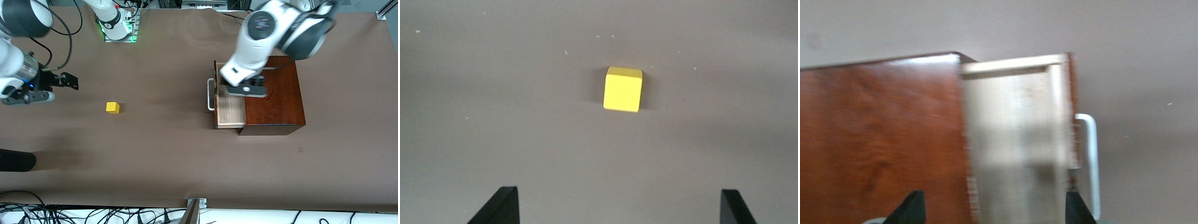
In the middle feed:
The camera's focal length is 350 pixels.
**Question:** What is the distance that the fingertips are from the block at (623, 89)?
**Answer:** 31.9 cm in a straight line.

